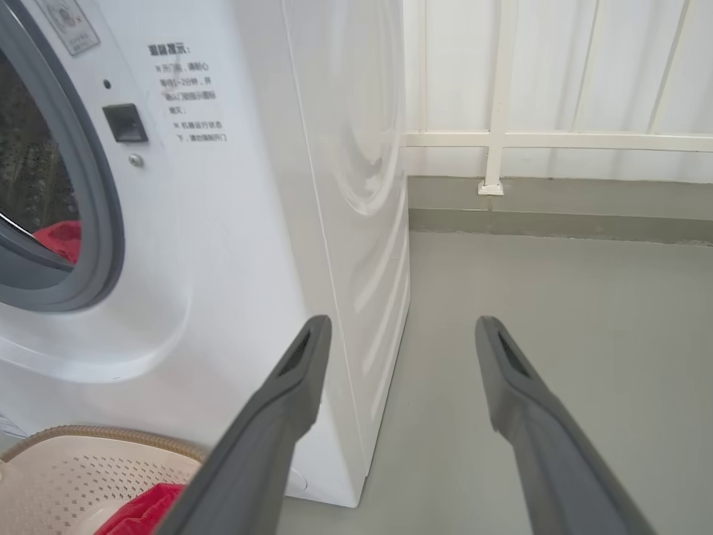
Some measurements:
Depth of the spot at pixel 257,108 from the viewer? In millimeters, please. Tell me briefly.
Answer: Approximately 197 mm.
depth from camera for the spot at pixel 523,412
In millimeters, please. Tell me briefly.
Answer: It's about 72 mm away.
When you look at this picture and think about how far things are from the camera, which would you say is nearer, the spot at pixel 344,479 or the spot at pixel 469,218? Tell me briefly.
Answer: The spot at pixel 344,479 is closer.
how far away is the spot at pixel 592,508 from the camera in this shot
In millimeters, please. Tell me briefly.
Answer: 50 mm.
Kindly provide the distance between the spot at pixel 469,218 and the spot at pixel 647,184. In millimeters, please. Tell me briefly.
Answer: I get 599 mm.
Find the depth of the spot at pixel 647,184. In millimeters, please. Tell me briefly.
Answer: It's about 1074 mm away.
